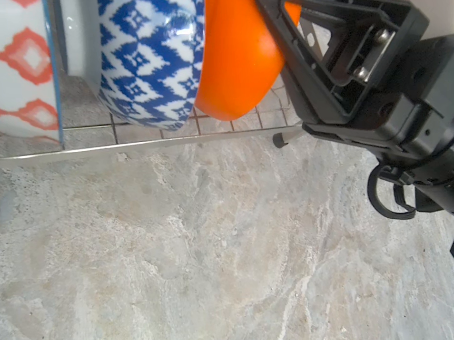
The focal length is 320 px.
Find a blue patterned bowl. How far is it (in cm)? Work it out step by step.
Pixel: (147, 14)
Opposite edges: (98, 17), (204, 5)
Size in pixels = sqrt((204 - 98)^2 + (17 - 5)^2) = 107 px
Physical size: about 4.7 cm
Depth = focal length * physical size / size in pixels = 320 * 4.7 / 107 = 14.1 cm
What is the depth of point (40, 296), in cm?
20.8
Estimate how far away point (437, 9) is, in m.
0.179
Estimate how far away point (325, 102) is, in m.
0.175
